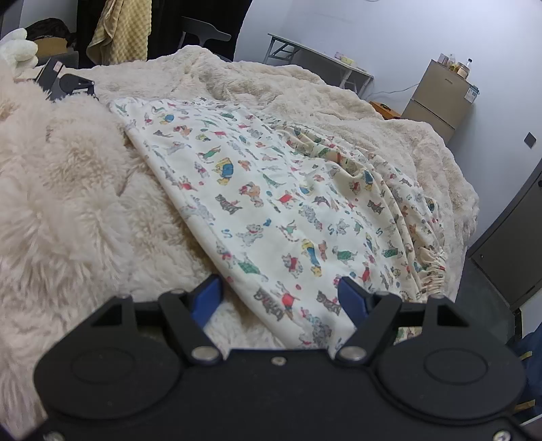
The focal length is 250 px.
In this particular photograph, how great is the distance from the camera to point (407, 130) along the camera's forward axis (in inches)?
26.35

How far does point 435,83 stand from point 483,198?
0.887 meters

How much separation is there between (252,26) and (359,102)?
165.5 centimetres

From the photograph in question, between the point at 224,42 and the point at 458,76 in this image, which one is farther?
the point at 224,42

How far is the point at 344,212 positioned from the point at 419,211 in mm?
172

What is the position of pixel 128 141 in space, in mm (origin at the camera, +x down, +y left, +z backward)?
(-67, 126, -175)

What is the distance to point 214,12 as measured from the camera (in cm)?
144.3

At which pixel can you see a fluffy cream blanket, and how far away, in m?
(68,189), 0.098 m

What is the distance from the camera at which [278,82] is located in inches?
36.27

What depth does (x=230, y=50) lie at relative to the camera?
1846 millimetres

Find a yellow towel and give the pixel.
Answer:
(118,26)

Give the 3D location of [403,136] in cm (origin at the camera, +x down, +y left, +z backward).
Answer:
(-26.0, -37.1, -65.9)

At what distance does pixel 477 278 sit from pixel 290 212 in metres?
1.955

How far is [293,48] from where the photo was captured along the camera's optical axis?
2.025 metres

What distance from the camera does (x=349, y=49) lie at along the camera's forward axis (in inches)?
70.56

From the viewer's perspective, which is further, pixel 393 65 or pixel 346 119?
pixel 393 65

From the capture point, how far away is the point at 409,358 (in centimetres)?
5.0

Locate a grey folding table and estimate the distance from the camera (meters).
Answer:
(345,77), 1.598 meters

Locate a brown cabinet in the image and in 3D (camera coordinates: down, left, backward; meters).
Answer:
(440, 98), at (-0.769, -0.999, -1.186)

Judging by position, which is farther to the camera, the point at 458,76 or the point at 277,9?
the point at 277,9

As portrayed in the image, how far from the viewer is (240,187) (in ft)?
0.719
